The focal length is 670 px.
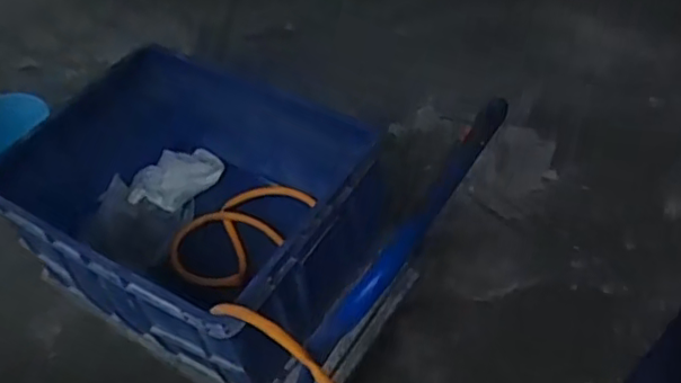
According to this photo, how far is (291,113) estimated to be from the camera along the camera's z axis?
5.270ft

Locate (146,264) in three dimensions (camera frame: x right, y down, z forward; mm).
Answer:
(-496, 186, 1735)

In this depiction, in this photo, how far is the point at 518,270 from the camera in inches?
68.82

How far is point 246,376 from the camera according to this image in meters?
1.322

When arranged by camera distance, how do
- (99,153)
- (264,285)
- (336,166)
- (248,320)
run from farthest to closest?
(99,153)
(336,166)
(264,285)
(248,320)

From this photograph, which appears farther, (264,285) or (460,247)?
(460,247)

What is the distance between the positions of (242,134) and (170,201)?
0.265 m

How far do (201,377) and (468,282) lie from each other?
0.715 m

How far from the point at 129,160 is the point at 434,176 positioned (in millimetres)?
819

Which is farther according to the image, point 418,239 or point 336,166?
point 418,239

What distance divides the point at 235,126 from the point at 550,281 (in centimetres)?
92.4

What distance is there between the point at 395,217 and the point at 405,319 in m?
0.259

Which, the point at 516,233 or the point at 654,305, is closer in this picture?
the point at 654,305

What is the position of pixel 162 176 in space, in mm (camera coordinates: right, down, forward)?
(-477, -41, 1824)

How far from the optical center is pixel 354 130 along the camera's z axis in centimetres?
146.3

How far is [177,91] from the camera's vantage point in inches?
69.82

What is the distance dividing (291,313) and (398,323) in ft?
1.632

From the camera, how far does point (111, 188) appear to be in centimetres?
175.6

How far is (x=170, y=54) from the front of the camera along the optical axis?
5.528 feet

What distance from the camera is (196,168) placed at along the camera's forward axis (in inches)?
73.28

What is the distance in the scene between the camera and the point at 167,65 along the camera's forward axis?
1.713 m

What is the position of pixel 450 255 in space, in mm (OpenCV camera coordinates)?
(298, 172, 1791)

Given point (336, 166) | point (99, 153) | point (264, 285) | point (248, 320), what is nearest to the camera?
point (248, 320)
